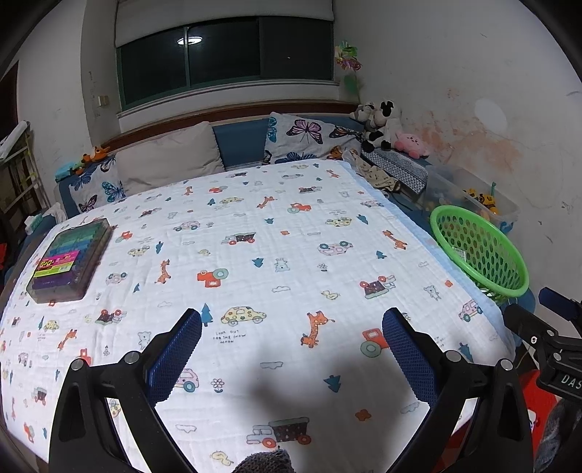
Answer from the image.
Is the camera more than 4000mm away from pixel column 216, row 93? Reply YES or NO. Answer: NO
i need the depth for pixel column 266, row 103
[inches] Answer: That's 54.5in.
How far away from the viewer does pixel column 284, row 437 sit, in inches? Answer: It's 5.7in away.
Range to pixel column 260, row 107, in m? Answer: It's about 1.345m away.
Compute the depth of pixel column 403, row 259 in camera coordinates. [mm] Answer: Its depth is about 311mm.
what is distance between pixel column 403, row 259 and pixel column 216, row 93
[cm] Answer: Straight line: 194.4cm.
